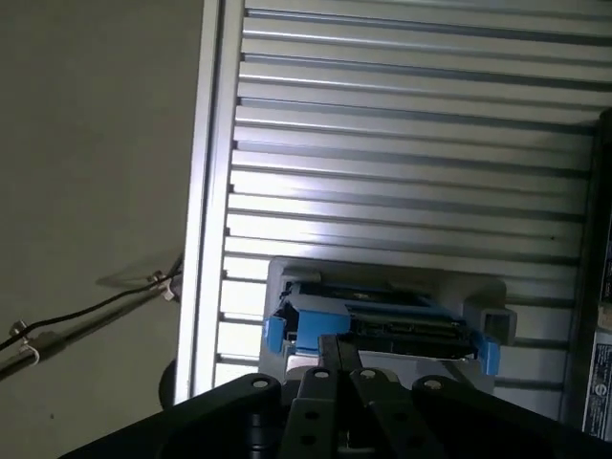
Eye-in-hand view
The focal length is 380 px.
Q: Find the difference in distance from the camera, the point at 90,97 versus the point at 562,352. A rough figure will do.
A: 824 millimeters more distance.
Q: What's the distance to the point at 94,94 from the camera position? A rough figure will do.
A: The depth is 1170 millimeters.
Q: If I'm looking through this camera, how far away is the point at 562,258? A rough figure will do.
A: That's 346 millimeters.
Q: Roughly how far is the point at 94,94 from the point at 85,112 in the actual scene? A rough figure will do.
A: Close to 63 millimeters.
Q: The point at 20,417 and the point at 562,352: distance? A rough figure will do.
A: Best guess: 1517 millimeters.
